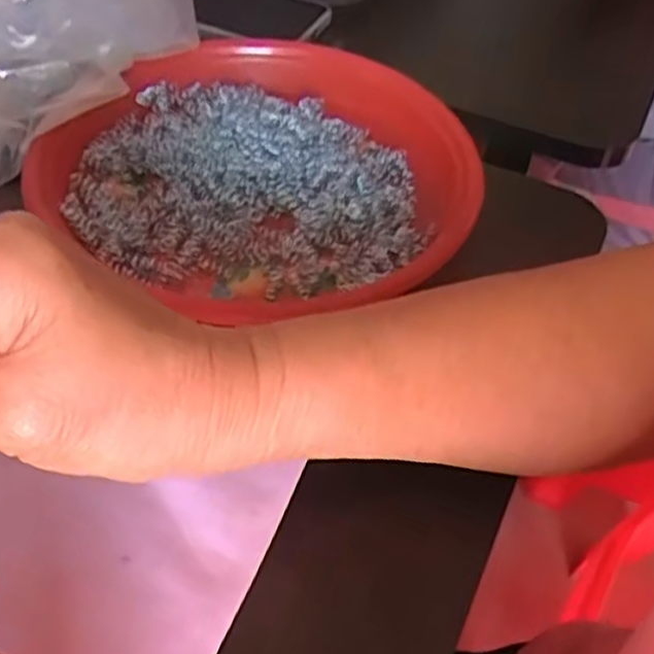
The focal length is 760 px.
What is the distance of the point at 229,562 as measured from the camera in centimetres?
28.3

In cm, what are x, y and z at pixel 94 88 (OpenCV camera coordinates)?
(-12.7, -13.0, 42.0)

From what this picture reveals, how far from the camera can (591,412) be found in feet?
0.93

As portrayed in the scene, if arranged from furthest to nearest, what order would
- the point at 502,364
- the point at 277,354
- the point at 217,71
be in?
the point at 217,71
the point at 502,364
the point at 277,354

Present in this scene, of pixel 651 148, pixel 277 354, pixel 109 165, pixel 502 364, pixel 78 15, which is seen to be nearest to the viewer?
pixel 277 354

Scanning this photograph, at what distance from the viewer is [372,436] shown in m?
0.26

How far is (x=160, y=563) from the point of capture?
28.1 centimetres

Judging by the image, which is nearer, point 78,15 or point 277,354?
point 277,354

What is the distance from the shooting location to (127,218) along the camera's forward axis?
0.40m

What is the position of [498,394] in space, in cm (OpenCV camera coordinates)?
(6.1, 2.4, 27.1)

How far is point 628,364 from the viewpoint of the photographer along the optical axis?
286mm

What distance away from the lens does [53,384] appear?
19.5cm

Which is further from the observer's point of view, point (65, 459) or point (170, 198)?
point (170, 198)

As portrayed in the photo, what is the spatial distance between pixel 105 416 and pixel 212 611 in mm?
104

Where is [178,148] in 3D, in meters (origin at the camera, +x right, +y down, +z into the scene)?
(-0.083, -0.098, 0.427)

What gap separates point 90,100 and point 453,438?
283 millimetres

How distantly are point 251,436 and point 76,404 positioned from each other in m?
0.06

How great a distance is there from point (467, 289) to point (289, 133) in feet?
0.59

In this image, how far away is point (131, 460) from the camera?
0.702 feet

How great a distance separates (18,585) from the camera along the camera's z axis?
272 millimetres

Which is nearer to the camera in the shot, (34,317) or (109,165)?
(34,317)

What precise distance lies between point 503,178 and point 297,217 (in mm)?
144

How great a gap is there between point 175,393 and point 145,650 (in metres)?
0.11
